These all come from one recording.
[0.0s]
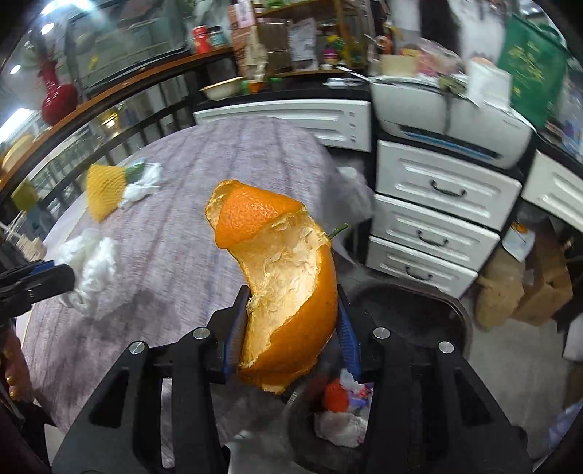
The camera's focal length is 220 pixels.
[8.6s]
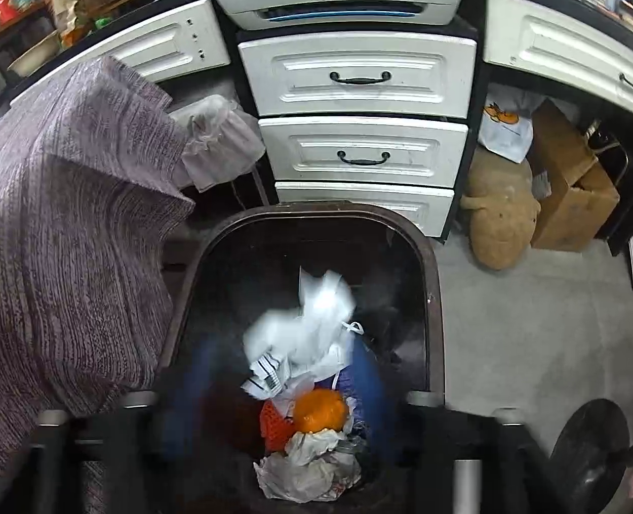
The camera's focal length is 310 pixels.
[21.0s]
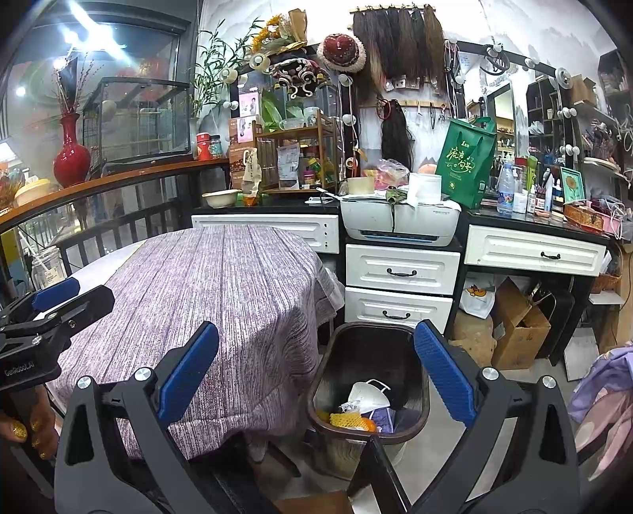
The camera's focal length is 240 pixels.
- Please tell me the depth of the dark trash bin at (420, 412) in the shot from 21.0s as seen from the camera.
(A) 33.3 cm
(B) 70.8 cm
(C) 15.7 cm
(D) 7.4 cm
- (A) 33.3 cm
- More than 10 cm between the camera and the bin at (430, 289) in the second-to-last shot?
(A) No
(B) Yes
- (B) Yes
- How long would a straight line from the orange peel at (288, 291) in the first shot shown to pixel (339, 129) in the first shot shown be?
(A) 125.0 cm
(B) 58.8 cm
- (B) 58.8 cm
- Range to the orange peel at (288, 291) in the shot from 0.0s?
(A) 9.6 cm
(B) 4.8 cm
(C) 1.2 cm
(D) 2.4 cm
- (A) 9.6 cm
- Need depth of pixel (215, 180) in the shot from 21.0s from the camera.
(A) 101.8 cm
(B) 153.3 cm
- (B) 153.3 cm
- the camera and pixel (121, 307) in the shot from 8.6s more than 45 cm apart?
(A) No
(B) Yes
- (A) No
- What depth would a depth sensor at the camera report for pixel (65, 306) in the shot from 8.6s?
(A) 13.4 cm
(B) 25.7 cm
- (A) 13.4 cm
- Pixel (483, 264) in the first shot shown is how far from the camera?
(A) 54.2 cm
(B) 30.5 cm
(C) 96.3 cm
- (A) 54.2 cm
